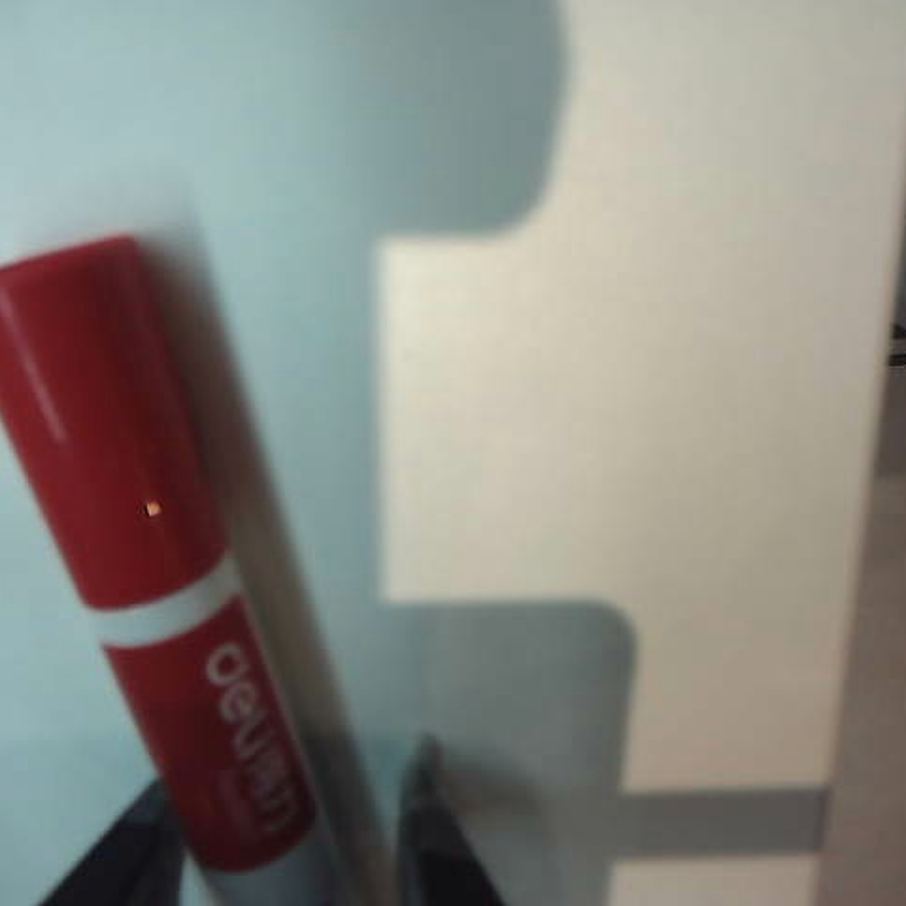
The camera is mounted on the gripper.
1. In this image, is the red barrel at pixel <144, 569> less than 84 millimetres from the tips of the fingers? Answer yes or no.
yes
